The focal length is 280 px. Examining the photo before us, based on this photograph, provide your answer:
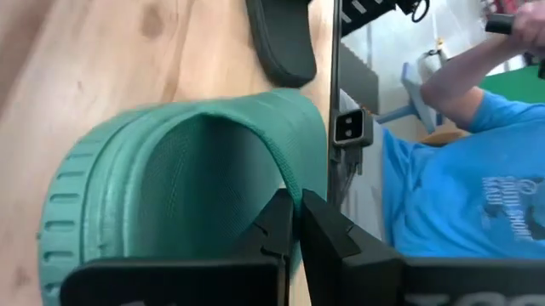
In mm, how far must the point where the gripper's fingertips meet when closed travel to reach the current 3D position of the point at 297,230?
18

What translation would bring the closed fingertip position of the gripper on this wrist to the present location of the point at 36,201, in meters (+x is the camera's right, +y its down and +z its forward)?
(-0.166, 0.011, 0.069)

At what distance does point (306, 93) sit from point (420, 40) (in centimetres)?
374.4

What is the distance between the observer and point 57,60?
0.652 ft

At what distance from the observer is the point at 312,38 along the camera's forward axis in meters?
0.413

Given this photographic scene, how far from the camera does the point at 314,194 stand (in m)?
0.099

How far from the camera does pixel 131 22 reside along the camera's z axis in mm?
239

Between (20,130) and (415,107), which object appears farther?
(415,107)

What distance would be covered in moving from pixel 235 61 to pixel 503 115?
75.4 centimetres

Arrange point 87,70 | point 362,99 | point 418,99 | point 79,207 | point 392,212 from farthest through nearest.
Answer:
1. point 362,99
2. point 418,99
3. point 392,212
4. point 87,70
5. point 79,207

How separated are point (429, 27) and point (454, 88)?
3.757m

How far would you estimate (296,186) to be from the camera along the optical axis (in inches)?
3.79

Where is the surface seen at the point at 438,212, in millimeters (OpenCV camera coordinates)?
(410, 142, 685)

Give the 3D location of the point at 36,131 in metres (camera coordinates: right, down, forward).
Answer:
(-0.161, -0.016, 0.184)

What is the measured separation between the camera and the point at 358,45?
2.319 m

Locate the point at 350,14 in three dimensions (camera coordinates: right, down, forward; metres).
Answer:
(0.193, -0.358, 0.697)

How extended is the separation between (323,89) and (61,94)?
1.026 feet

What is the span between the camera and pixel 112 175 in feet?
0.270

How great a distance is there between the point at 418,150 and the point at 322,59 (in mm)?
594

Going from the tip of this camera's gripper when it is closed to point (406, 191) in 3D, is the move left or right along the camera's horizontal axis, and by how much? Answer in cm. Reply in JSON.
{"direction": "right", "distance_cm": 34.7}

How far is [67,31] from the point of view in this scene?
0.675ft

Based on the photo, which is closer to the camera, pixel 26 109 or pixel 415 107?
pixel 26 109

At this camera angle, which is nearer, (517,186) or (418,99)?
(517,186)

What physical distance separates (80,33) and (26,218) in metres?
0.140

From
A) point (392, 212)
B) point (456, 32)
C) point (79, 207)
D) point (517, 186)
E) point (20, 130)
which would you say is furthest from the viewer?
point (456, 32)

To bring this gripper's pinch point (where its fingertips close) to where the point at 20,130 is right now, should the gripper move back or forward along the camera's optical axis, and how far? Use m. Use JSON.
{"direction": "forward", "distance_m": 0.070}

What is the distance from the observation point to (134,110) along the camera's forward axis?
8.99 inches
